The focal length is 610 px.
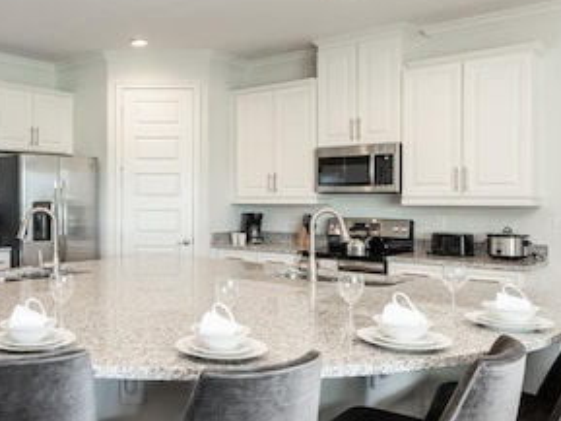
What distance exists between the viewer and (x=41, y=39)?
474 centimetres

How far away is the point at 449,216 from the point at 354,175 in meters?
0.77

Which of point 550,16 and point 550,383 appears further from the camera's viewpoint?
point 550,16

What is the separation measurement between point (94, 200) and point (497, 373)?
14.1 feet

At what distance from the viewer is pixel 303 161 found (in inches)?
213

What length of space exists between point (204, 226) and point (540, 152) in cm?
261

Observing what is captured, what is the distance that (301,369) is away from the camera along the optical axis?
1372 mm

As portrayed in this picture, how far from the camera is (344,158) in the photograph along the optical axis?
17.0 feet

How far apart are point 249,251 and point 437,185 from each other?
1.60 metres

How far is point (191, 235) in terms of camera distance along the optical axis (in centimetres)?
546

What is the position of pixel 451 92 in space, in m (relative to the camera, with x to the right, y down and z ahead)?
(1.17, -0.85, 4.75)

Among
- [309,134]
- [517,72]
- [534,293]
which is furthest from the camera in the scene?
[309,134]

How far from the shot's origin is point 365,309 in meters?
2.41

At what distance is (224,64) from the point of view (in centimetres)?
568

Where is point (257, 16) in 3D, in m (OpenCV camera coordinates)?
(-0.19, -1.41, 4.49)

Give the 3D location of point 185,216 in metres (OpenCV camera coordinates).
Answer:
(-0.87, 0.05, 5.46)

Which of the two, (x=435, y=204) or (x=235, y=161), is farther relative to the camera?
(x=235, y=161)

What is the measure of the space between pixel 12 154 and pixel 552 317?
414cm

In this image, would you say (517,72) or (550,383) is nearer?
(550,383)

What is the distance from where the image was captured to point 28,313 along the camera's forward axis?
1569mm

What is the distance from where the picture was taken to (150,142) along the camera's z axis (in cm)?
537

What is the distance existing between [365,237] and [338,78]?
133 centimetres

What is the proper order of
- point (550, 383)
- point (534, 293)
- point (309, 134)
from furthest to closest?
point (309, 134) → point (534, 293) → point (550, 383)
